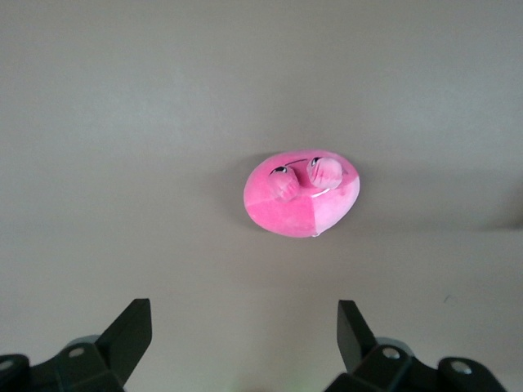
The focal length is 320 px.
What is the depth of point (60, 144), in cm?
58.2
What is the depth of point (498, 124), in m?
0.57
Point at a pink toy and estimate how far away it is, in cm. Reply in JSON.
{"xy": [298, 192], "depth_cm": 45.4}
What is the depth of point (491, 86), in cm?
56.2
